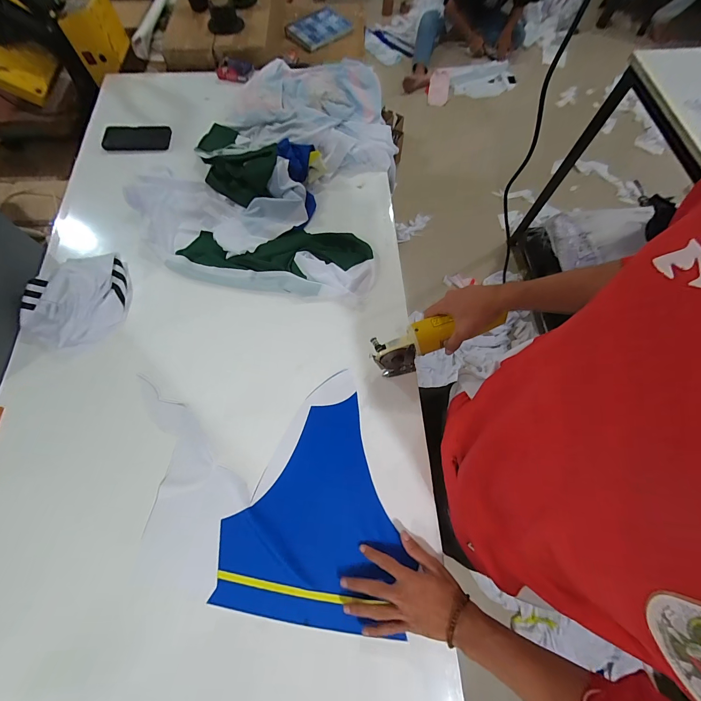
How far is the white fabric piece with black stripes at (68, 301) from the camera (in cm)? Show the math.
Opposite edges: (21, 301), (130, 301)
Actual size ≈ 21.9 cm
Size in the image = 130 - 21 = 109 px
Focal length ≈ 320 px
Distance = focal length · actual size / size in the image = 320 · 21.9 / 109 = 64.3 cm
